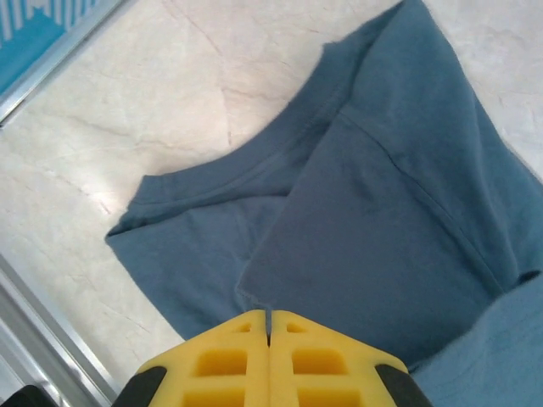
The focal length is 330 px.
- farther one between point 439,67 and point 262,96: point 262,96
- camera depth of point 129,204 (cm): 23.4
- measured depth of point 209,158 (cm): 23.7
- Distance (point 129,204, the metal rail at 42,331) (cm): 12.7
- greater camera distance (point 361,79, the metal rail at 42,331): metal rail at 42,331
